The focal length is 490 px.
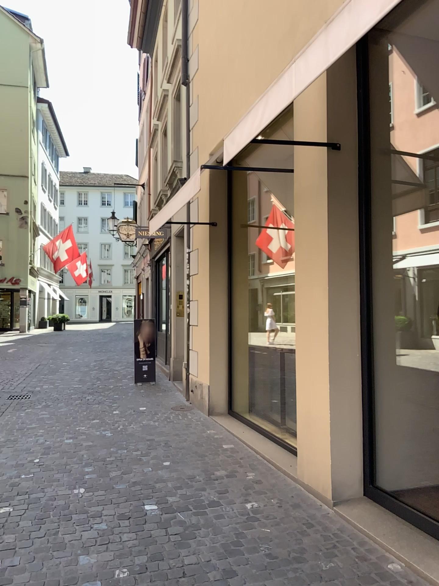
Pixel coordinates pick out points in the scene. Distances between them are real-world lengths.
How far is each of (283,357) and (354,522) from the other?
1.63m

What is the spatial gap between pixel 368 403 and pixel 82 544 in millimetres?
2144

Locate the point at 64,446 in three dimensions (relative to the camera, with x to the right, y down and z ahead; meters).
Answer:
(-1.60, 1.58, 4.99)

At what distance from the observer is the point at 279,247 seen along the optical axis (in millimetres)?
4191

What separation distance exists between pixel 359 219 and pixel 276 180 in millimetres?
929

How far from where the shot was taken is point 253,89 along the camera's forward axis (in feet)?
15.4

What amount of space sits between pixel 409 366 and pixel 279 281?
1.25 m

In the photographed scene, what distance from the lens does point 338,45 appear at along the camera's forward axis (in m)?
1.98

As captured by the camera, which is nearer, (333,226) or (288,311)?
(333,226)

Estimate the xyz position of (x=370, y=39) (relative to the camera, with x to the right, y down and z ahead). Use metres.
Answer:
(1.11, -1.87, 3.62)

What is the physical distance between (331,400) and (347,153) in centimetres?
182

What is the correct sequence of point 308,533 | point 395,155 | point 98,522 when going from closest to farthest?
point 308,533
point 98,522
point 395,155

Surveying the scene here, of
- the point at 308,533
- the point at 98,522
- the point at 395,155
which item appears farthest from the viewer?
the point at 395,155

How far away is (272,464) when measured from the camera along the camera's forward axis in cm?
431

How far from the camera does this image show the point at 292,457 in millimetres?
4223

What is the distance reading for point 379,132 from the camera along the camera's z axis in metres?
3.74

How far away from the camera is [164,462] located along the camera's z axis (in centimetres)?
447

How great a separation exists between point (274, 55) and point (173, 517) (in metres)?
4.07

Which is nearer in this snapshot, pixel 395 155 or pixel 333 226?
pixel 333 226

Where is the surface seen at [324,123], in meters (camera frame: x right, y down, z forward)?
(0.78, -1.25, 3.65)

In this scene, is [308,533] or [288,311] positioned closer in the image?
[308,533]

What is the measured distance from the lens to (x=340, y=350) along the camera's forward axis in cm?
352

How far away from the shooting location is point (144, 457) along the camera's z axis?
4613mm
